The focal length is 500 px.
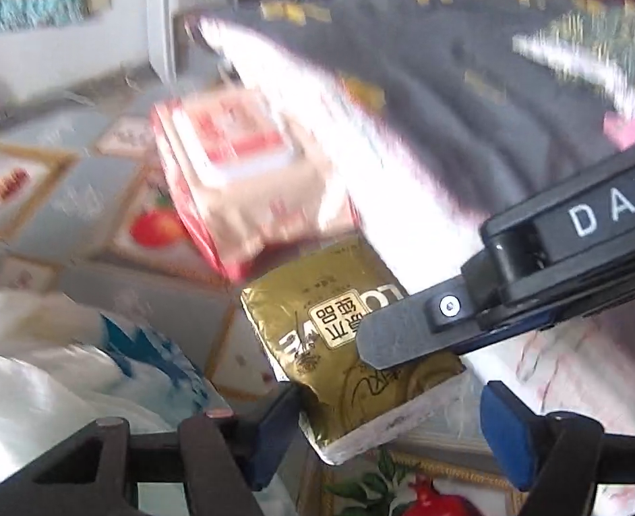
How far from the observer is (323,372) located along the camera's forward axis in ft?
0.48

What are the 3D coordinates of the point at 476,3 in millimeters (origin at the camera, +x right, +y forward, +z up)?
(210, 620, 361)

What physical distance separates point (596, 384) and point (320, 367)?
153mm

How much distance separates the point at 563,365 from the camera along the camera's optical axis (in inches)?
8.78

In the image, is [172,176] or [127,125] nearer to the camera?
[172,176]

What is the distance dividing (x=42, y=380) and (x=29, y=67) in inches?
67.44

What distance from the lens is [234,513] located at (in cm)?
6.7

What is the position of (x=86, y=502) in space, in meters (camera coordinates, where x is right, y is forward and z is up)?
(-0.037, 0.065, -0.036)

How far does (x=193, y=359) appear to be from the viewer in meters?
0.29

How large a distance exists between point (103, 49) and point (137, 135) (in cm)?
138.3

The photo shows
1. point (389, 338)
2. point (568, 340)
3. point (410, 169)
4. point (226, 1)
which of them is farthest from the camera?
point (226, 1)

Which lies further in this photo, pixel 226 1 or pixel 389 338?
pixel 226 1

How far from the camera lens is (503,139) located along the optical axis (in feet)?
1.28

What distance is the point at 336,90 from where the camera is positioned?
371 mm

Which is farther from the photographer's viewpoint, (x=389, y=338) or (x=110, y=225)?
(x=110, y=225)

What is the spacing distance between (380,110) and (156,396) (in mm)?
262

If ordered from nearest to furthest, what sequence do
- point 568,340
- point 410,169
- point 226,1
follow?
point 568,340, point 410,169, point 226,1

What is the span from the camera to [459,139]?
37.4 centimetres

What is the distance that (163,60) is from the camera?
1.51 metres

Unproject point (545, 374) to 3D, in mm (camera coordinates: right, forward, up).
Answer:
(110, 225, -57)

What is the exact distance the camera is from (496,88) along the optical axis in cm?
46.8

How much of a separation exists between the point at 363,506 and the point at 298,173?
0.697ft

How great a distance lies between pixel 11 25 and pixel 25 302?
1.58 metres
